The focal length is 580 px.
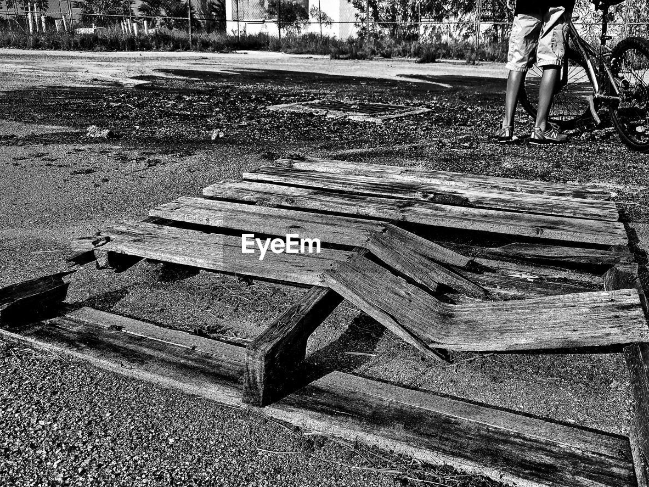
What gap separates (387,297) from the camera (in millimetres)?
2161

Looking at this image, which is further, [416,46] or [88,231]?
[416,46]

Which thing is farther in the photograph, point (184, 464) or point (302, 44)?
point (302, 44)

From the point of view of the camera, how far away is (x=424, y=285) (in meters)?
2.39

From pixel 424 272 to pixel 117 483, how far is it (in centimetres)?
142

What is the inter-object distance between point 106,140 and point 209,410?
4.53 m

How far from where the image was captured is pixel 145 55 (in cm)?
1709

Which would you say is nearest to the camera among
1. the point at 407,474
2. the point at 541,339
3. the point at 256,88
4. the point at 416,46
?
the point at 407,474

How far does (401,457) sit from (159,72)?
11.5 meters

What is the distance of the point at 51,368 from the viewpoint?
2.03m

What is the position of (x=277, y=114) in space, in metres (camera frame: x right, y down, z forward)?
(-0.57, -1.57, 7.07)

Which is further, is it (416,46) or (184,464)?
(416,46)

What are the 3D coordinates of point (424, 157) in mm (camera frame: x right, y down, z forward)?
(880, -759, 5127)

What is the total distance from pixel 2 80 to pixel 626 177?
33.3 ft

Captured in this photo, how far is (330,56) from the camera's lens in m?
19.1

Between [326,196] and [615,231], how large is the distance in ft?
4.70

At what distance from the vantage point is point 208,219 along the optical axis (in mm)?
2877

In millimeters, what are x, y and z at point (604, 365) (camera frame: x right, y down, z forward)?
(1000, 435, 2076)

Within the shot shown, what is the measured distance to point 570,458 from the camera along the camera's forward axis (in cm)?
154

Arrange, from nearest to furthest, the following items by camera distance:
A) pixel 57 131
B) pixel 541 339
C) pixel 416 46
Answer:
pixel 541 339 → pixel 57 131 → pixel 416 46

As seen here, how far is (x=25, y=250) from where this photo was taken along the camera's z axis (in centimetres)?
310

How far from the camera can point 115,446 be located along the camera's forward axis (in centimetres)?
166

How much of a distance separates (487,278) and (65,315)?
1751 mm
